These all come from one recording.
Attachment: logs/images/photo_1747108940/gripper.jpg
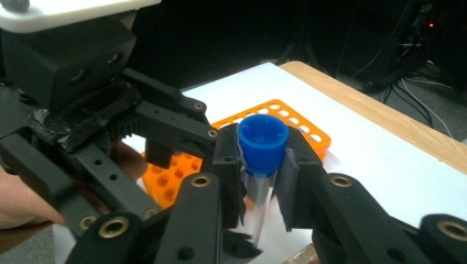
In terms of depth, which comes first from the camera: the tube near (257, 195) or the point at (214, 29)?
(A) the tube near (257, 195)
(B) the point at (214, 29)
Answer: (A) the tube near (257, 195)
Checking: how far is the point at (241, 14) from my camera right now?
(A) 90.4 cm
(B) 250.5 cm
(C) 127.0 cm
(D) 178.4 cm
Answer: (C) 127.0 cm
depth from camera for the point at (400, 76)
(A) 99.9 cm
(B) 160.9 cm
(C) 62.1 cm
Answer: (B) 160.9 cm
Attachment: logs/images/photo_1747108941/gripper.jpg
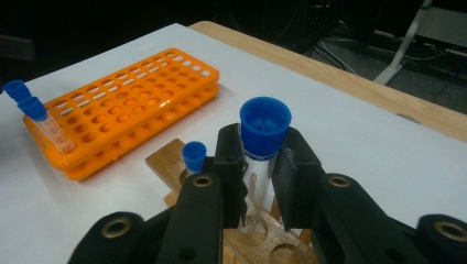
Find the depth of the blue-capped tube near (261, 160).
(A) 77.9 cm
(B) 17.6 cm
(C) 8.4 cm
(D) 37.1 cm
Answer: (C) 8.4 cm
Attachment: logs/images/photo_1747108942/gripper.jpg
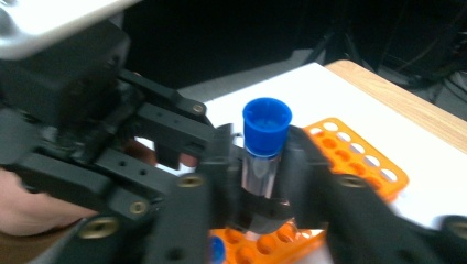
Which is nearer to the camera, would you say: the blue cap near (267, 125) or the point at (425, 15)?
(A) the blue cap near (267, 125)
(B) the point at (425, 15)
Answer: (A) the blue cap near (267, 125)
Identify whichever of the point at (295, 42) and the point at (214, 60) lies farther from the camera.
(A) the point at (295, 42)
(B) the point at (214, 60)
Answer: (A) the point at (295, 42)
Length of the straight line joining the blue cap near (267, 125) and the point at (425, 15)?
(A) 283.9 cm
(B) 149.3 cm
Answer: (B) 149.3 cm
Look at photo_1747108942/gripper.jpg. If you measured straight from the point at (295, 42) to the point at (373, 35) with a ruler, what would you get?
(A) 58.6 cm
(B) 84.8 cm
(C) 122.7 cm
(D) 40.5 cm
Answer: (D) 40.5 cm
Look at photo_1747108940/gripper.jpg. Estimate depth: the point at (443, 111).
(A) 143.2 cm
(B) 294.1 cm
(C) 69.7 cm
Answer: (A) 143.2 cm
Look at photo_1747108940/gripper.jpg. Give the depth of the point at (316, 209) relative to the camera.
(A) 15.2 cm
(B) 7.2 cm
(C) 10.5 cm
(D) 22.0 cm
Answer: (B) 7.2 cm
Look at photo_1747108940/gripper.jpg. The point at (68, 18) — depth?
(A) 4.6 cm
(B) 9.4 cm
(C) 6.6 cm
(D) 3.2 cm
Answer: (B) 9.4 cm
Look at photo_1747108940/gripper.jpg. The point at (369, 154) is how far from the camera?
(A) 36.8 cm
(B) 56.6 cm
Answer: (A) 36.8 cm
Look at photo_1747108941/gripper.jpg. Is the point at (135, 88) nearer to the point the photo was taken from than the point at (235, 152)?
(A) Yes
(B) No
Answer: (B) No
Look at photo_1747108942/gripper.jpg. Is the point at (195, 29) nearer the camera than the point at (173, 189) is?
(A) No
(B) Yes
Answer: (A) No
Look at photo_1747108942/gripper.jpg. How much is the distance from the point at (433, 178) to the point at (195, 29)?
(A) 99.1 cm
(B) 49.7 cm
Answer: (A) 99.1 cm
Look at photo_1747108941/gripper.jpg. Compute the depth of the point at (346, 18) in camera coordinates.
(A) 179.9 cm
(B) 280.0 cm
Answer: (A) 179.9 cm
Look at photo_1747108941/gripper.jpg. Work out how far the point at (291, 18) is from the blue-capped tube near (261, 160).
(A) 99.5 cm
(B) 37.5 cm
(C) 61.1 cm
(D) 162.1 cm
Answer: (D) 162.1 cm
